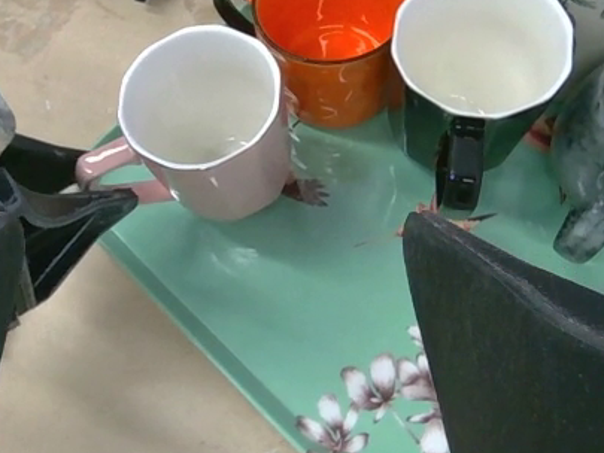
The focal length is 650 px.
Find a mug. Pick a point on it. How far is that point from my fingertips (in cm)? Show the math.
Where the fingertips would meet: pixel (212, 224), depth ≈ 15.0 cm
Mug: pixel (205, 131), depth ≈ 35.7 cm
Forward = object depth - fingertip depth = 35.7 - 15.0 = 20.7 cm
Right of the fingertips ≈ -0.6 cm
Down from the fingertips ≈ -3.0 cm
Straight-line distance = sqrt(forward^2 + right^2 + down^2) = sqrt(20.7^2 + (-0.6)^2 + (-3.0)^2) = 20.9 cm
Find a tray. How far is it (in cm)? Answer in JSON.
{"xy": [279, 288], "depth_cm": 39.0}
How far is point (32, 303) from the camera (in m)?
0.312
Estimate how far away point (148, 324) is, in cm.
39.8
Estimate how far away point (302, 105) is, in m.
0.403
